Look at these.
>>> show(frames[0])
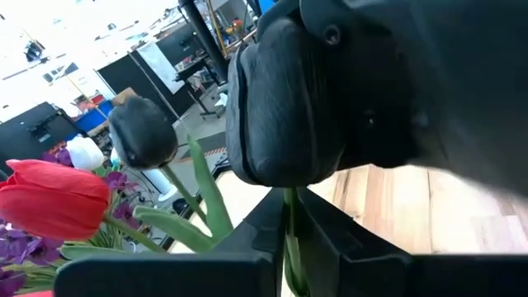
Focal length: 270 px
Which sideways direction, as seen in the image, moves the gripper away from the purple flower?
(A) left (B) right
(B)
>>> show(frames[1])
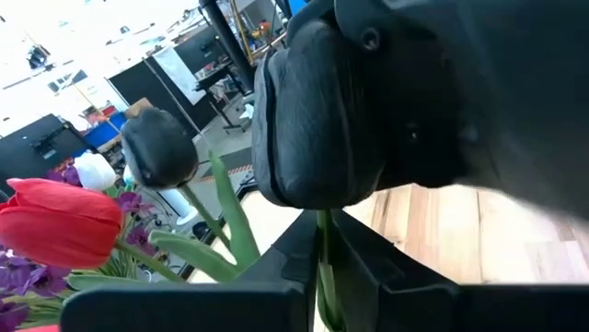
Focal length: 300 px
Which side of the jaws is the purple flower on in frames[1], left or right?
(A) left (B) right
(A)
